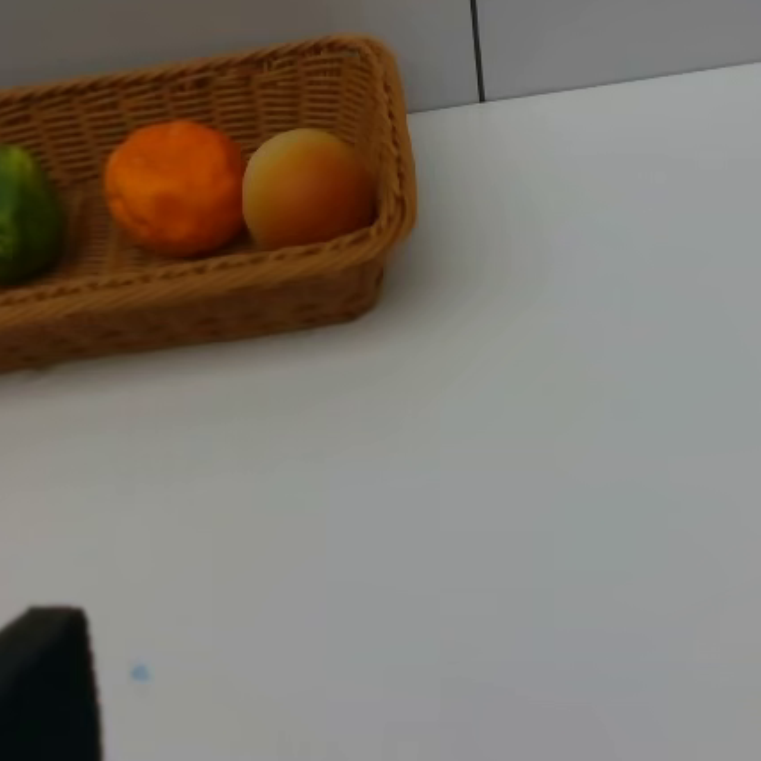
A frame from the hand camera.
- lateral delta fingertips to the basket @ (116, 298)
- Left 149 mm
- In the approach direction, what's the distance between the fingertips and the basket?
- Around 367 mm
